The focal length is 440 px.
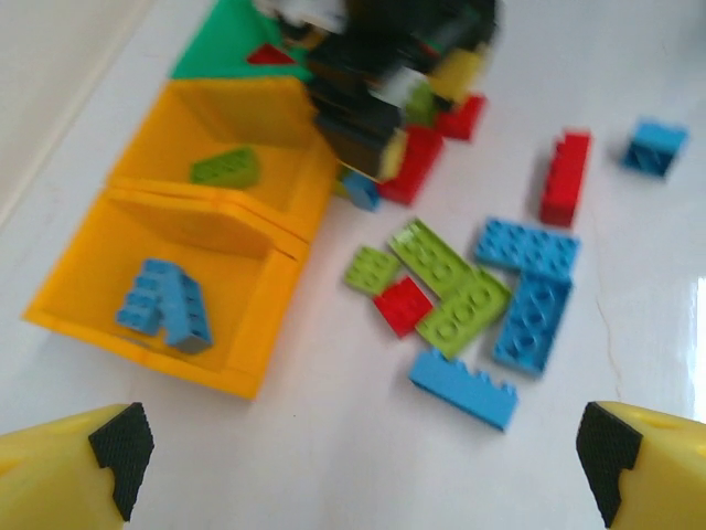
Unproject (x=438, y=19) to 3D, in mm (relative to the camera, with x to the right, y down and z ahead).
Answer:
(47, -134, 236)

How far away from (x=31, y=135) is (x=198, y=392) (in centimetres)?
44.2

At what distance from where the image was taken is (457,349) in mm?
283

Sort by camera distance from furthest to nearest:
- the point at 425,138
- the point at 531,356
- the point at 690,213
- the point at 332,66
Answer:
the point at 425,138, the point at 690,213, the point at 531,356, the point at 332,66

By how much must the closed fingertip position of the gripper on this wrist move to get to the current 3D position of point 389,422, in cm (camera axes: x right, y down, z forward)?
(2.3, 7.0, 19.4)

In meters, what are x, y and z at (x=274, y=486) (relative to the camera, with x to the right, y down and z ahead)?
(-0.053, 0.149, 0.290)

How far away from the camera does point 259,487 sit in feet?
0.959

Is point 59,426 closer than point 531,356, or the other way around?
point 59,426

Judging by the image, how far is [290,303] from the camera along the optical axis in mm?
349

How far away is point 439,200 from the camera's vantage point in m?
0.352

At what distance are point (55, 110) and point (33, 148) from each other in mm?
60

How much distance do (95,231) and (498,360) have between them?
32.1cm

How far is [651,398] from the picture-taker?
0.251 meters

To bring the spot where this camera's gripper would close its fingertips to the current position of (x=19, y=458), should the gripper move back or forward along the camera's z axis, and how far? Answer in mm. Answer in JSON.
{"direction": "back", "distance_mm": 23}

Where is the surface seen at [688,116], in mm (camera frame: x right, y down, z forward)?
(251, -111, 322)

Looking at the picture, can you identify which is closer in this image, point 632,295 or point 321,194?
point 632,295

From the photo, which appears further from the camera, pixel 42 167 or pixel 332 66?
pixel 42 167

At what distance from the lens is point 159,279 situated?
36.7 cm

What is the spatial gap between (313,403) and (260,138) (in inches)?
10.21

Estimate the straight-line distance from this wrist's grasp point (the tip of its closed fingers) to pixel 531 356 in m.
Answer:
0.202

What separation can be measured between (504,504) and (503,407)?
0.190 feet

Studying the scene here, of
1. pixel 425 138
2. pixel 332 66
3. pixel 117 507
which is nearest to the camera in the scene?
pixel 117 507

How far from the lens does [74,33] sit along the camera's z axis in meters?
0.580

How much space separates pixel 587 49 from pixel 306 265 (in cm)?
30.9

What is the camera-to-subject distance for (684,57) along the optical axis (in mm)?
345

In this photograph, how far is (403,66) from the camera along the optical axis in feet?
0.778

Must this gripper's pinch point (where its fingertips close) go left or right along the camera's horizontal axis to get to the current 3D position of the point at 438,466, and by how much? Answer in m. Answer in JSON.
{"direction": "right", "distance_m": 0.051}
